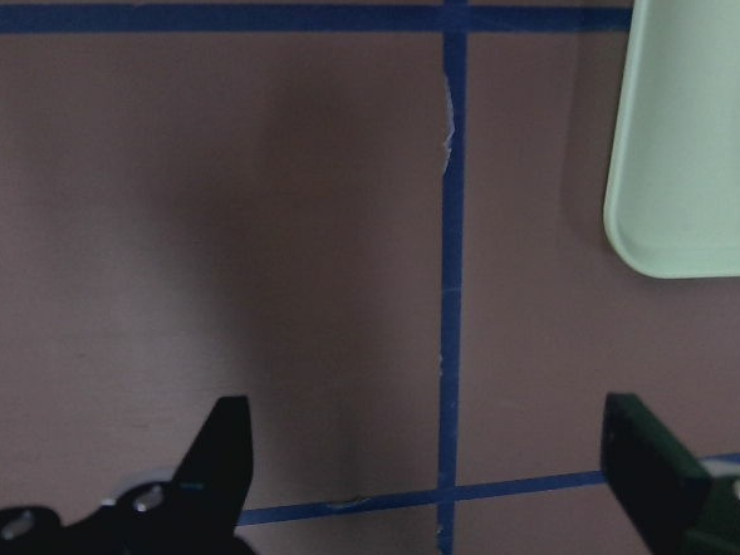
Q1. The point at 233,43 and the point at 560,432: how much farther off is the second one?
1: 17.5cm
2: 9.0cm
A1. 2

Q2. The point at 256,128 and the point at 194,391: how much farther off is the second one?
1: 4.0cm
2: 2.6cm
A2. 1

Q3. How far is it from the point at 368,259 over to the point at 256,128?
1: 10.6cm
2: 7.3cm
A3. 2

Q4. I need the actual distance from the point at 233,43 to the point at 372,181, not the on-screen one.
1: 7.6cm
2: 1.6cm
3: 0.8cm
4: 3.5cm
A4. 1

